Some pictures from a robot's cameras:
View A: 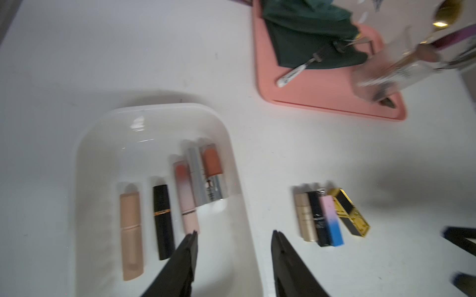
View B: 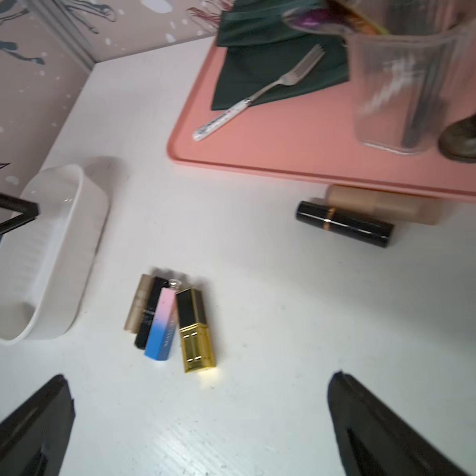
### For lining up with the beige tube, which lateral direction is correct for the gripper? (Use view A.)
left

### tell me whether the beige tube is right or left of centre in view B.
right

